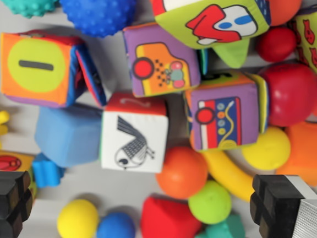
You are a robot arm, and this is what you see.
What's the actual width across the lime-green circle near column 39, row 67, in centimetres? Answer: To fit around the lime-green circle near column 39, row 67, the fingers should spread 6.4 cm.
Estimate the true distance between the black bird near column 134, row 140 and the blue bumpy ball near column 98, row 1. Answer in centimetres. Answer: The actual distance between the black bird near column 134, row 140 and the blue bumpy ball near column 98, row 1 is close to 16.3 cm.
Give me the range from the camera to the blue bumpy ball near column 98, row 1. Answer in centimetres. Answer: Looking through the camera, the blue bumpy ball near column 98, row 1 is about 29.2 cm away.
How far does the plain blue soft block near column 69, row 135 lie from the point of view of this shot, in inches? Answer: The distance from the camera to the plain blue soft block near column 69, row 135 is 14.6 in.
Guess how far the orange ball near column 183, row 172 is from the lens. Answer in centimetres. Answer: The distance between the lens and the orange ball near column 183, row 172 is 37.1 cm.
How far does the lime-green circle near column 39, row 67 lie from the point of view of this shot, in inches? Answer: The estimated depth of the lime-green circle near column 39, row 67 from the camera is 12.6 in.
